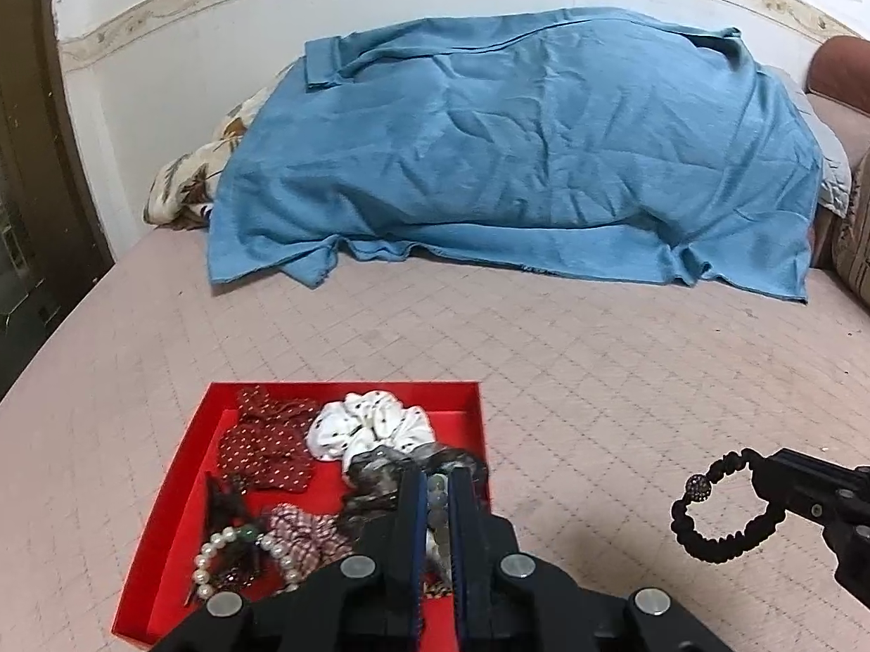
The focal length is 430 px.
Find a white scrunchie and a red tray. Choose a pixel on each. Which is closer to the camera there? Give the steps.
White scrunchie: pixel (370, 420), depth ≈ 32.4 cm
Red tray: pixel (151, 607), depth ≈ 21.4 cm
Comparison: 21.4 < 32.4
Closer: red tray
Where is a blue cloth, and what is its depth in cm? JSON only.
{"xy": [589, 143], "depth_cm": 48.9}
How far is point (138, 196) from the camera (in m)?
0.903
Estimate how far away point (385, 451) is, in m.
0.270
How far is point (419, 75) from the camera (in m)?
0.587
